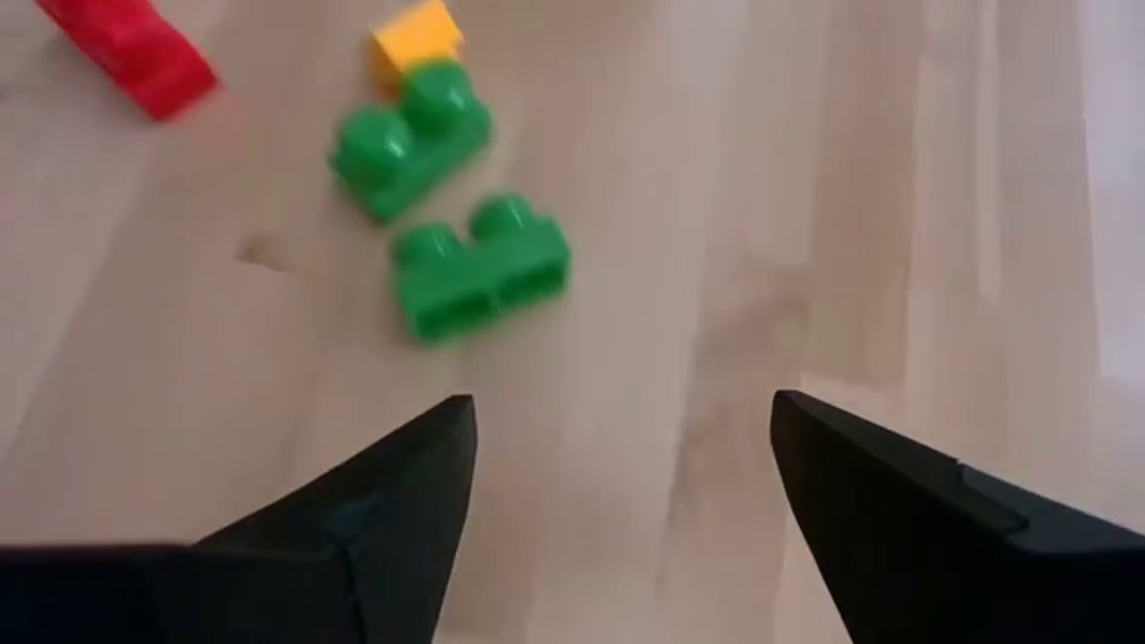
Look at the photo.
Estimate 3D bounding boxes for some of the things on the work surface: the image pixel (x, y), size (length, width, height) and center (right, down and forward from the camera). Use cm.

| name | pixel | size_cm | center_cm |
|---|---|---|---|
| green toy building block | [444, 287] | [6.2, 3.8, 3.6] | [-3.7, -2.1, 22.1] |
| green toy building block | [387, 156] | [6.2, 2.9, 4.0] | [-6.2, -6.8, 22.9] |

